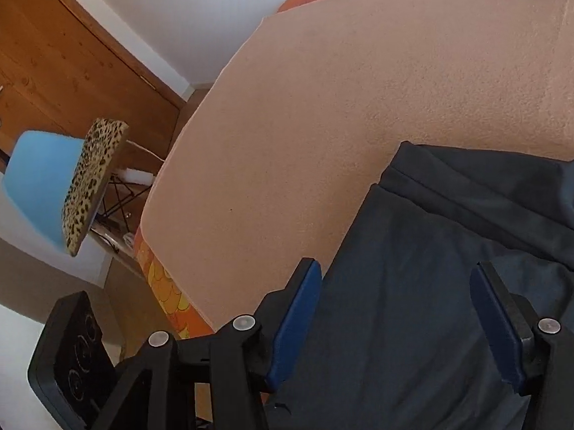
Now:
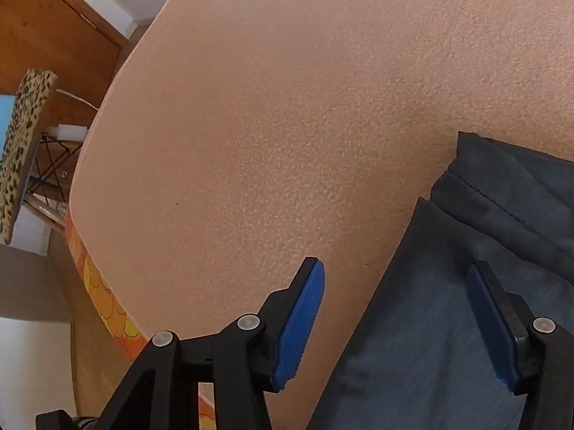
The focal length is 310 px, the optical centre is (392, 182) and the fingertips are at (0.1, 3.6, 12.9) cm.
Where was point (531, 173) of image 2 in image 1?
[442, 160]
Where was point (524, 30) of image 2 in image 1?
[461, 66]
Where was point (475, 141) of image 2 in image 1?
[405, 146]
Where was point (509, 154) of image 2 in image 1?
[428, 150]
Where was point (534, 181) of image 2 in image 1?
[443, 165]
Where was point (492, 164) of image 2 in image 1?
[415, 158]
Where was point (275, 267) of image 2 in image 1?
[289, 252]
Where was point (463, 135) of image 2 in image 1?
[402, 143]
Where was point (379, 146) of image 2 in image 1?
[356, 159]
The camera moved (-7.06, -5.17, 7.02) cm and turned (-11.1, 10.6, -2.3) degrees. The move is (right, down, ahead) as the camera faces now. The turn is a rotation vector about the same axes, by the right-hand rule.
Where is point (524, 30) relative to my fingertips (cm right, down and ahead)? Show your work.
In image 1: (461, 66)
Lens distortion: too large to triangulate
Estimated depth: about 18.1 cm
Right of the camera: about 9.1 cm
Down from the camera: about -10.5 cm
From the fingertips = (right, down, depth) - fingertips = (9.1, -10.5, 18.1) - (0.1, 3.6, 12.9) = (9.0, -14.1, 5.2) cm
Between the fingers? no
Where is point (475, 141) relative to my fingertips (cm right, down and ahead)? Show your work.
In image 1: (405, 146)
Lens distortion: small
Without the rotation = (405, 146) rotated by (11.1, -10.6, 2.3) degrees = (349, 82)
Disparity in x = 349 - 475 = -126 px
Pixels from centre = 349 - 392 = -43 px
Depth = (focal length * move right - pixels from centre * move ahead) / disparity = (310 * (-7.06) - (-43) * 7.02) / (-126) = (-2188.6 - (-301.86)) / (-126) = -1886.74 / (-126) = 15.0 cm
Right of the camera = (x - centre x) * depth / focal length = (475 - 392) * 15.0 / 310 = 4.0 cm
Down from the camera = (y - centre y) * depth / focal length = (141 - 182) * 15.0 / 310 = -2.0 cm
From the fingertips = (right, down, depth) - fingertips = (4.0, -2.0, 15.0) - (0.1, 3.6, 12.9) = (3.9, -5.6, 2.1) cm
Between the fingers? no
